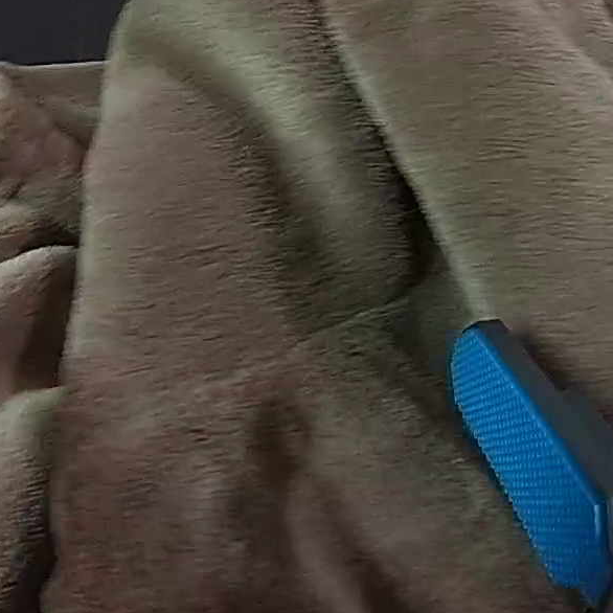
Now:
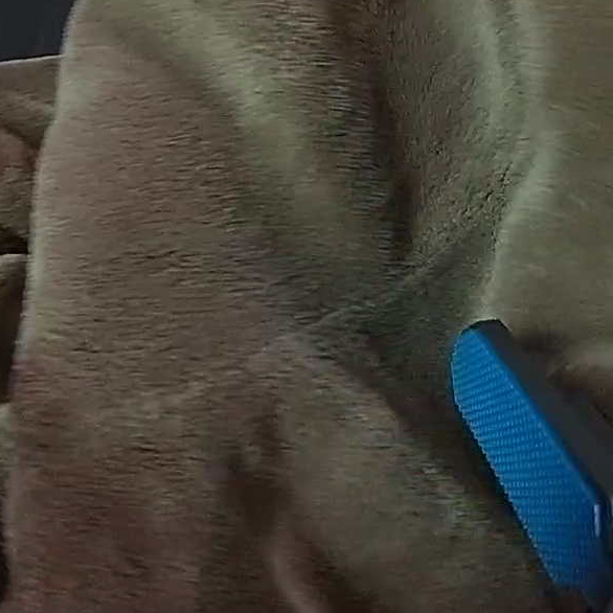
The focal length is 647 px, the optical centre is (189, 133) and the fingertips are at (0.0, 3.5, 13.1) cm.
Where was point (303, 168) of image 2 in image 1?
[334, 181]
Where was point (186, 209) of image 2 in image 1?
[231, 208]
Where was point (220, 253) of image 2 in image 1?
[262, 251]
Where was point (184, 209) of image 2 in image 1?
[229, 208]
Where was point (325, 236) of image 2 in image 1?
[354, 245]
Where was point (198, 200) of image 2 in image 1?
[241, 200]
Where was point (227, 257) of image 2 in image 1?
[268, 256]
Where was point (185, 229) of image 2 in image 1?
[230, 226]
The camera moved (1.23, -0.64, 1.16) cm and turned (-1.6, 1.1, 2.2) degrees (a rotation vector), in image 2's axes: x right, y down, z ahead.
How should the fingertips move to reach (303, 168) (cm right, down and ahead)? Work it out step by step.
Same point in image 1: (334, 181)
Lens distortion: too large to triangulate
Depth by eye ~ 13.5 cm
Right of the camera = (x - centre x) * depth / focal length = (303 - 189) * 13.5 / 647 = 2.4 cm
Down from the camera = (y - centre y) * depth / focal length = (168 - 133) * 13.5 / 647 = 0.7 cm
From the fingertips = (right, down, depth) - fingertips = (2.4, 0.7, 13.5) - (0.0, 3.5, 13.1) = (2.4, -2.8, 0.4) cm
Is that point where the fingertips would close? no
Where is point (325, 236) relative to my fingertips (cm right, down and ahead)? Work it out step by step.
Same point in image 1: (354, 245)
Lens distortion: too large to triangulate
Depth by eye ~ 13.2 cm
Right of the camera ~ 2.9 cm
Down from the camera ~ 2.2 cm
From the fingertips = (right, down, depth) - fingertips = (2.9, 2.2, 13.2) - (0.0, 3.5, 13.1) = (2.9, -1.3, 0.1) cm
Is that point where the fingertips would close? maybe
